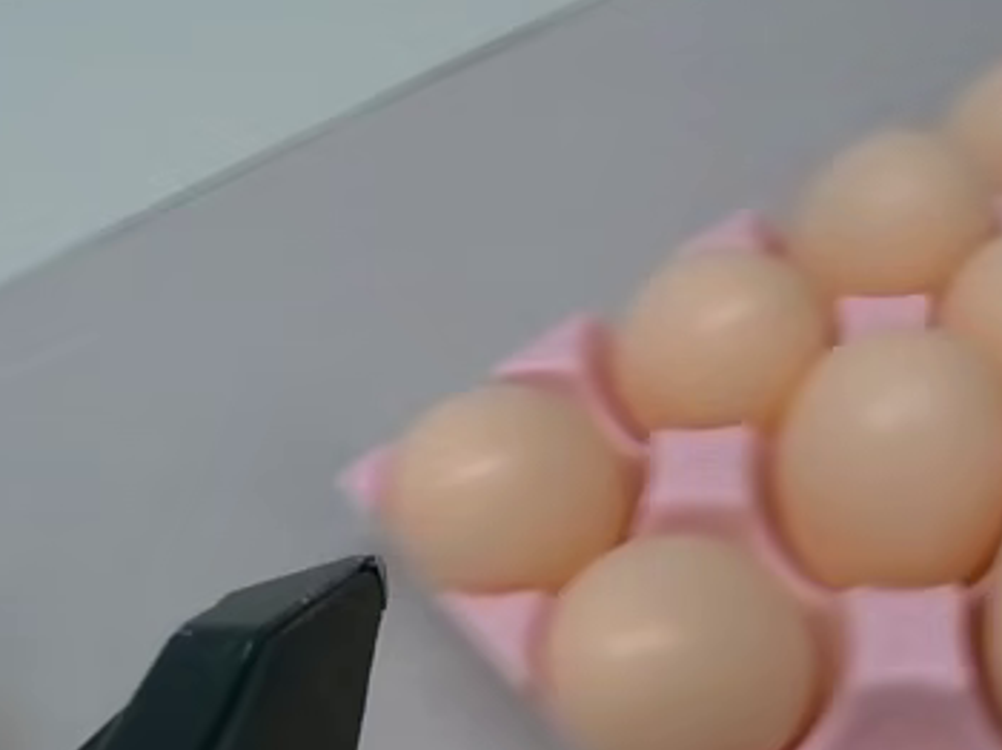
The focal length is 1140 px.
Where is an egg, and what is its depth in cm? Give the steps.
Location: (894, 459)
Endpoints: (893, 333), (893, 585)
Apparent size = 585 − 333 = 252 px
True size ≈ 3.9 cm
Depth = focal length × true size ÷ apparent size = 1140 × 3.9 ÷ 252 = 17.6 cm
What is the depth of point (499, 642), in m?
0.17
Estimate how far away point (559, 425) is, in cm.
18.1
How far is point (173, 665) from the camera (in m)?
0.07
